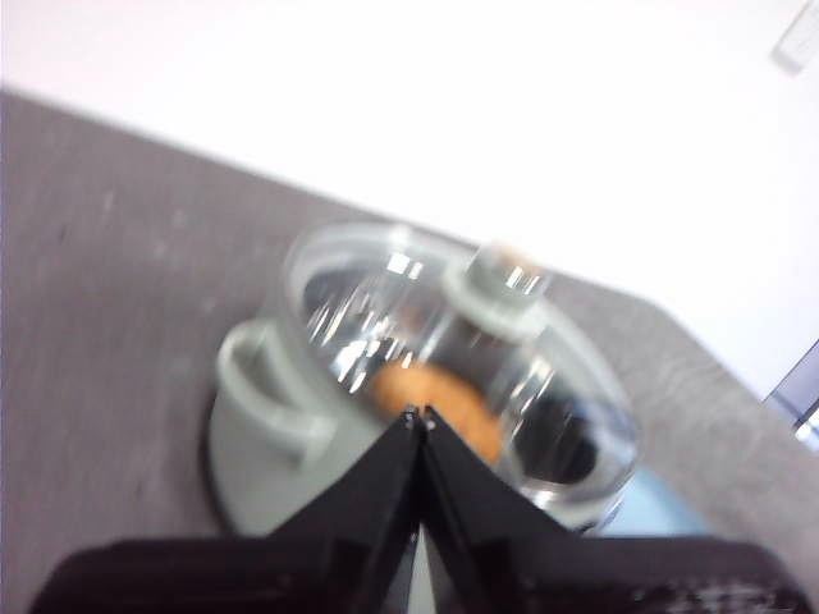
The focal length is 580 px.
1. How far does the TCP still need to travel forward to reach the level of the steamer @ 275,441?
The steamer @ 275,441 lies ahead of the gripper tips, along the gripper axis, by 5.0 inches.
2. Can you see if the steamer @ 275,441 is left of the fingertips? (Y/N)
Y.
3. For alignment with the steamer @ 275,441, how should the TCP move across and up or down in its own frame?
The in-plane displacement from the gripper axis to the steamer @ 275,441 amounts to 2.8 inches left and 3.5 inches down.
